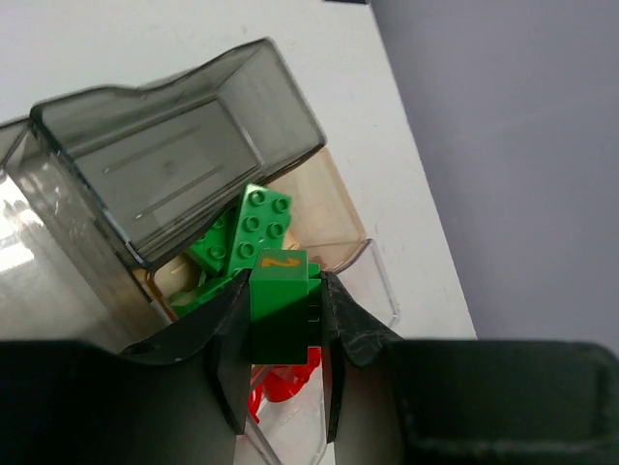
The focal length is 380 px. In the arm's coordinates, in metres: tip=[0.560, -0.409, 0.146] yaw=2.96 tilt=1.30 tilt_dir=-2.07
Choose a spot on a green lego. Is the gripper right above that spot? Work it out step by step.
Green lego: pixel (263, 218)
Spot straight below the gripper: (180, 295)
Error right in the picture ~ 0.040 m
Error up in the picture ~ 0.049 m
Picture right, in the arm's axes = (cos(yaw), sin(yaw)) = (cos(2.96), sin(2.96)) = (-0.984, 0.181)
Picture up, in the arm's axes = (-sin(yaw), cos(yaw)) = (-0.181, -0.984)
Move = error right * picture right + error up * picture up = 0.040 * (-0.984, 0.181) + 0.049 * (-0.181, -0.984) = (-0.048, -0.041) m
Goal = tip + move = (0.560, -0.409) + (-0.048, -0.041) = (0.512, -0.450) m
Distance to move = sqrt((-0.048)**2 + (-0.041)**2) = 0.063 m
Lined up (within 0.02 m)? 0.063 >= 0.02, so no
